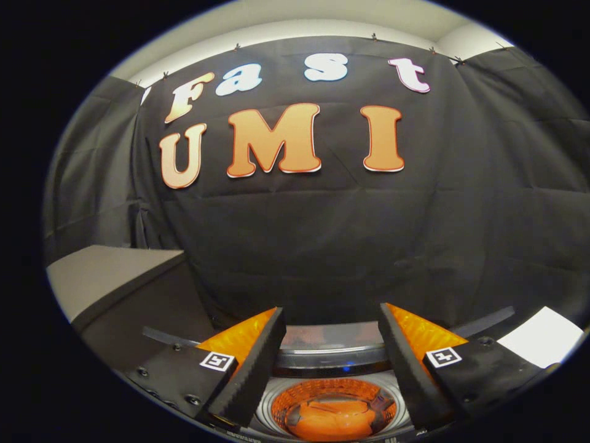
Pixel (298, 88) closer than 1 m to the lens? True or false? true
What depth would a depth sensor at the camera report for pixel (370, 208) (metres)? 0.735
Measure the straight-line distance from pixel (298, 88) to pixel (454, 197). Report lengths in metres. 0.877
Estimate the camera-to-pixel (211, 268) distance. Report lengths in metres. 0.931
